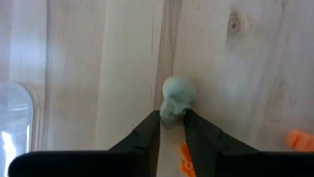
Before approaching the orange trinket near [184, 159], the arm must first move 0 inches right and 1 inch down.
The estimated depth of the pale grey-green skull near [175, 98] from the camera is 4 inches.
